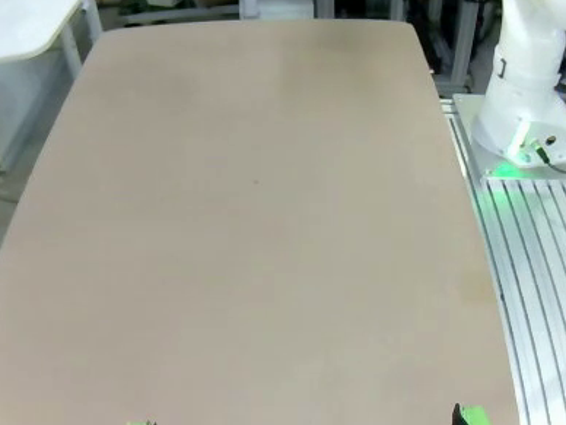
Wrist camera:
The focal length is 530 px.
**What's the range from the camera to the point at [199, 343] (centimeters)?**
52.7 centimeters

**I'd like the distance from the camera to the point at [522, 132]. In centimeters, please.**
85.3 centimeters

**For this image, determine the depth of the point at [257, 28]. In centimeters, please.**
95.5 centimeters

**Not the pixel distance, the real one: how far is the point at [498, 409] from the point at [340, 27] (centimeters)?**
73.2 centimeters

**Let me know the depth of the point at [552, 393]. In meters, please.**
0.612 meters

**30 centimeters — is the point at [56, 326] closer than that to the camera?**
no

